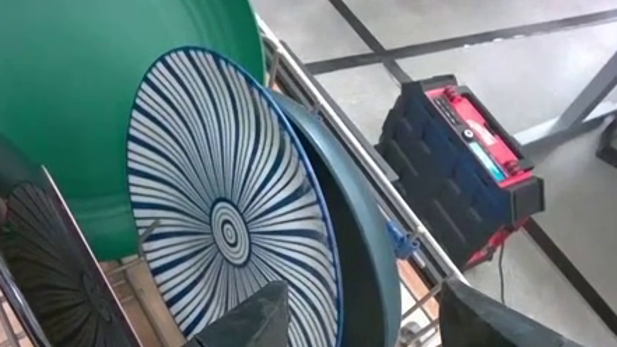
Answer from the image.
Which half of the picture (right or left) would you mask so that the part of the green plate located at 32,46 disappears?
left

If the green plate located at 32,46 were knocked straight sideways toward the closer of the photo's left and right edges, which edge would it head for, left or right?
left

